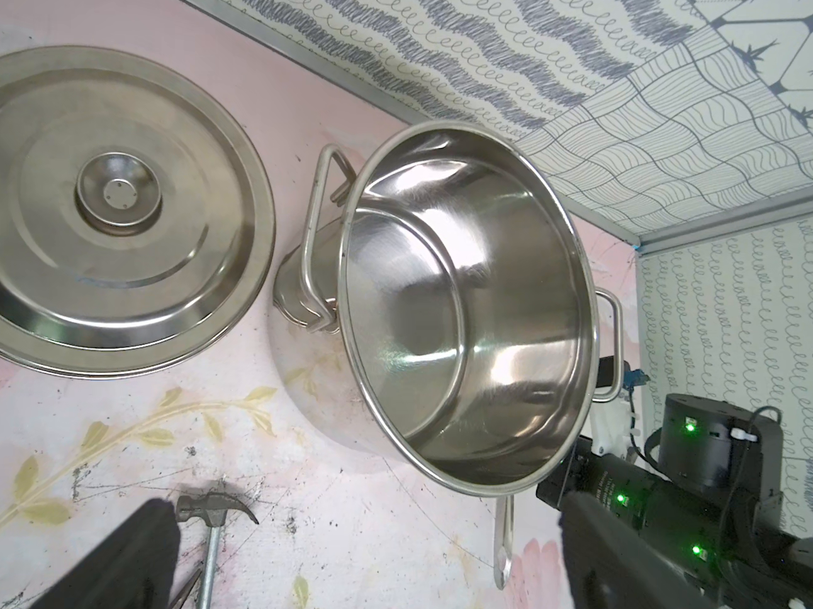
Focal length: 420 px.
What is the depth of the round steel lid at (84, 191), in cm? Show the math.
Physical span: about 26.2 cm
Edges: (84, 47), (84, 376)
Span in pixels = 376 - 47 = 329 px
Distance = focal length * physical span / span in pixels = 420 * 26.2 / 329 = 33.4 cm
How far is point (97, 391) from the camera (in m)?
0.327
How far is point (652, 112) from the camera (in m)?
0.522
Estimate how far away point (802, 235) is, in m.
0.625
